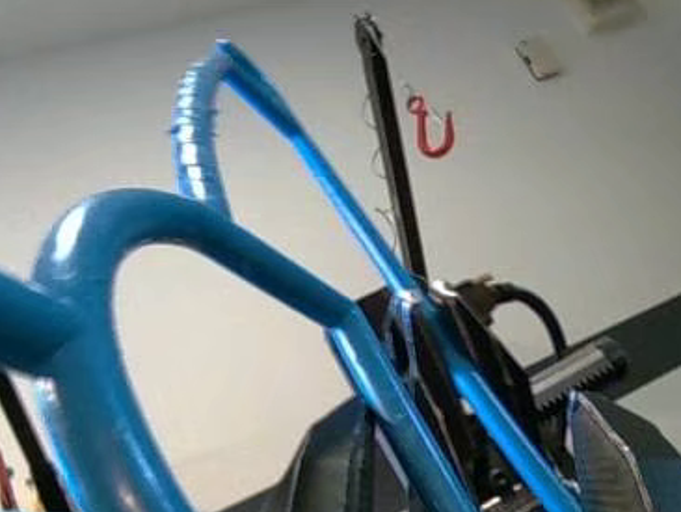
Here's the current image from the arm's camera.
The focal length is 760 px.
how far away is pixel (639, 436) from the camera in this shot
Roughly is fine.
9 centimetres
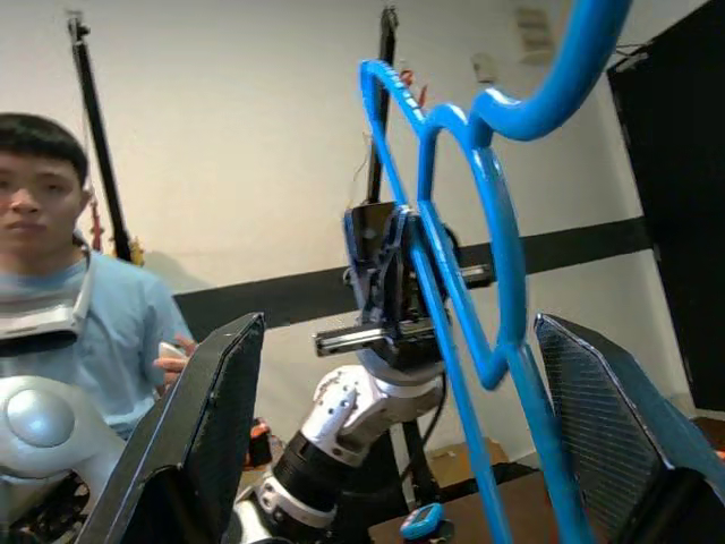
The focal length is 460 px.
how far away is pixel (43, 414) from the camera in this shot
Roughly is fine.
29 centimetres
